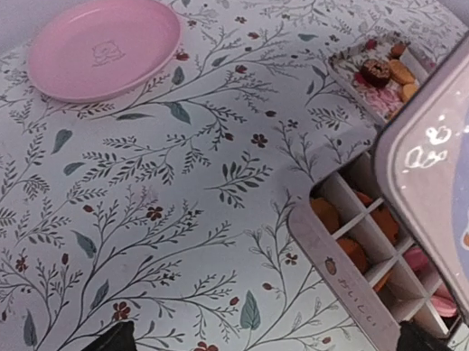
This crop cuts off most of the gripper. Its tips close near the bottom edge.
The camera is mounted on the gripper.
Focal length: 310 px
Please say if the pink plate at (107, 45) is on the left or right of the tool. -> Left.
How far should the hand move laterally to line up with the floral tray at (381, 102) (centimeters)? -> Right by 15.1 cm.
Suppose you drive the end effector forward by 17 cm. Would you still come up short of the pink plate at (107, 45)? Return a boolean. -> True
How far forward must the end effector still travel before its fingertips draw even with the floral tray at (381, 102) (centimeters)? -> Roughly 32.7 cm.
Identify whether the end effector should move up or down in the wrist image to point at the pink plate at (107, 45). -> Up.
